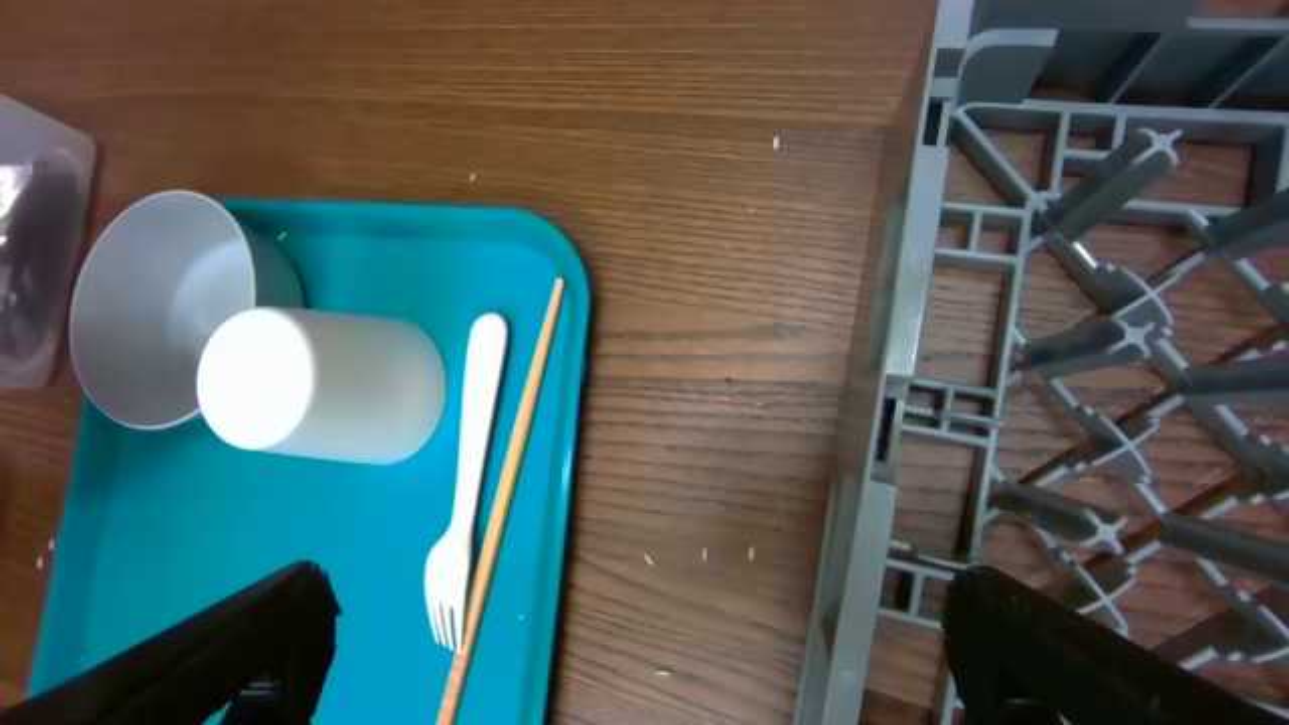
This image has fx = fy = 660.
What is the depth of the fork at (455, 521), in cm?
31.1
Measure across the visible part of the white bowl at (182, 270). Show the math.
True size ≈ 11.1 cm
Edge pixels: (84, 391), (241, 226)
Size in pixels = √((241 - 84)² + (391 - 226)²) = 228 px
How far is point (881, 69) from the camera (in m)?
0.288
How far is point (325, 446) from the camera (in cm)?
27.3
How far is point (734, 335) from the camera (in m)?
0.292
